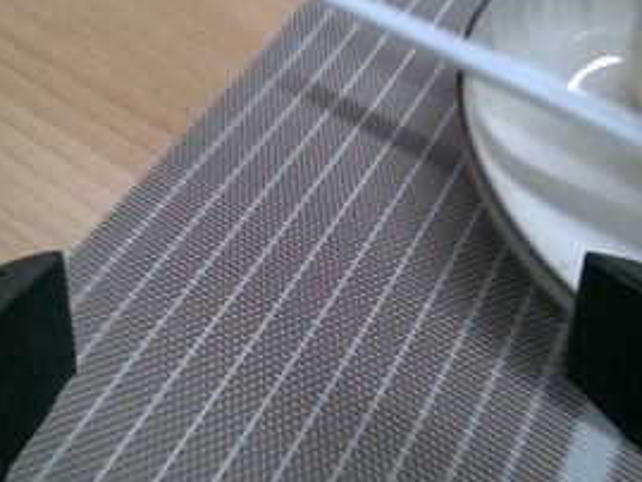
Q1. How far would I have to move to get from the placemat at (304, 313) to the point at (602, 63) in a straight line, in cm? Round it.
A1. Looks like 16 cm.

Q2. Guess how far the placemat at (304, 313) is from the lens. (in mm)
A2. 156 mm or so.

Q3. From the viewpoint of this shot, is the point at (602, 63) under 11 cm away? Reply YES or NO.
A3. NO.

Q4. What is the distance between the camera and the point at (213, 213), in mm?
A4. About 169 mm from the camera.

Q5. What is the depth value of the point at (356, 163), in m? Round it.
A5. About 0.18 m.

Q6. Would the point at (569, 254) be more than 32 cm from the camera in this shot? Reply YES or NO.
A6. NO.

